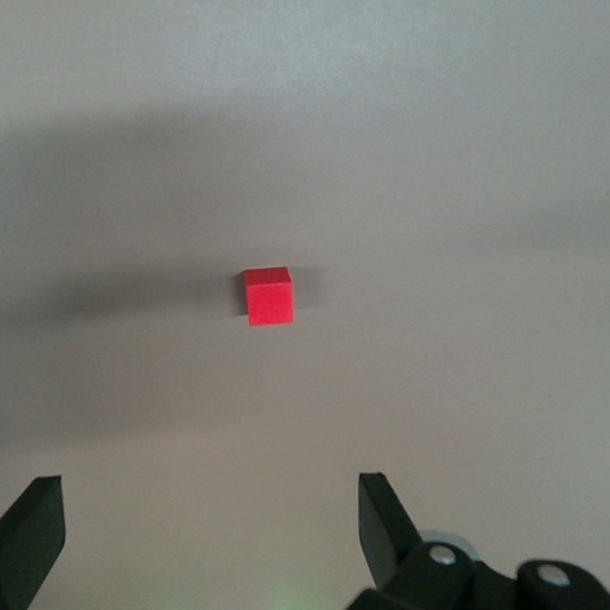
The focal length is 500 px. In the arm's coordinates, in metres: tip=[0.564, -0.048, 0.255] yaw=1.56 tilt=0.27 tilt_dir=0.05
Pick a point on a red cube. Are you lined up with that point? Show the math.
Red cube: at (269, 286)
Spot straight below the gripper: (222, 252)
Offset right in the picture: about 0.035 m
Offset up in the picture: about -0.019 m
Picture right, in the arm's axes = (cos(yaw), sin(yaw)) = (cos(1.56), sin(1.56)) = (0.011, 1.000)
Picture up, in the arm's axes = (-sin(yaw), cos(yaw)) = (-1.000, 0.011)
Move = offset right * picture right + offset up * picture up = 0.035 * (0.011, 1.000) + (-0.019) * (-1.000, 0.011) = (0.019, 0.035) m
Goal = tip + move = (0.564, -0.048) + (0.019, 0.035) = (0.583, -0.013) m
Length of the move = sqrt(0.019^2 + 0.035^2) = 0.040 m
Lined up (within 0.02 m)? 0.040 >= 0.02, so no
